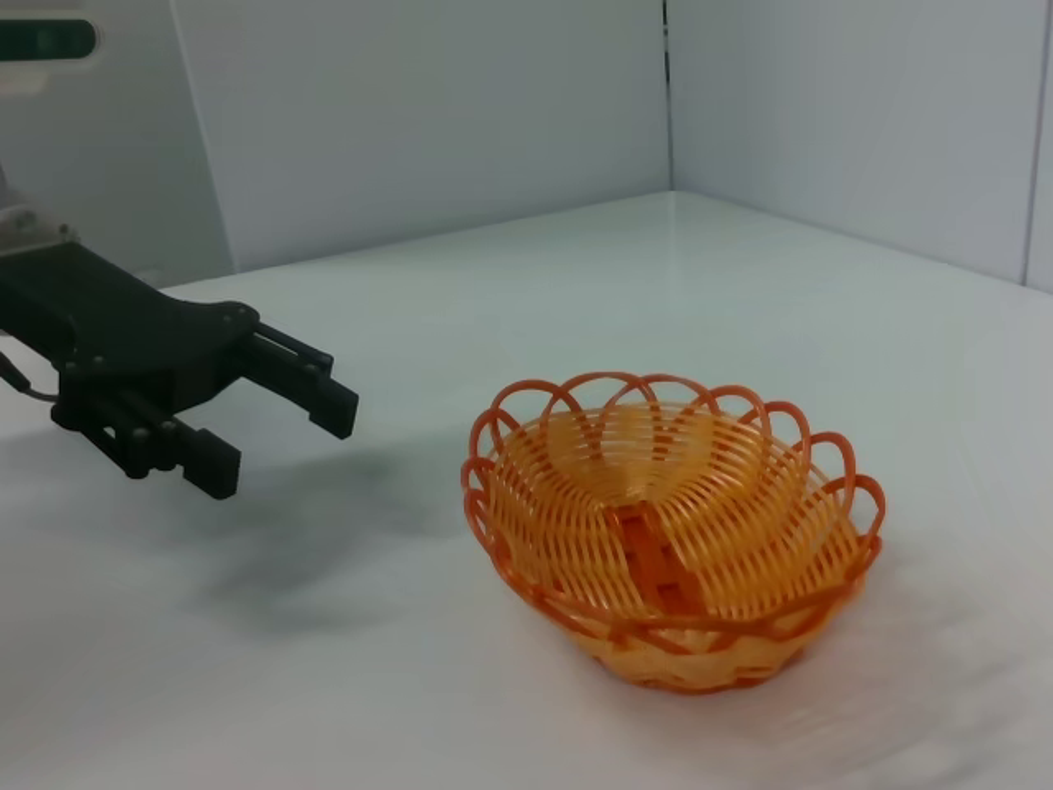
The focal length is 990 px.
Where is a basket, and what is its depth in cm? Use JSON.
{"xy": [678, 535], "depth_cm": 35.6}
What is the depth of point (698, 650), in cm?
26.0
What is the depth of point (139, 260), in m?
1.066
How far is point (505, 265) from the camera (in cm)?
74.8
